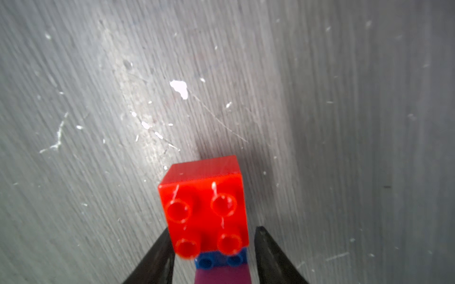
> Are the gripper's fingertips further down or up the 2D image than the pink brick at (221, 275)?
up
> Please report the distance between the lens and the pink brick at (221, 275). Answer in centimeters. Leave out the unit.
8.3
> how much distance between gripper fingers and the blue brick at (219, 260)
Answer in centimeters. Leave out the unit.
1.3
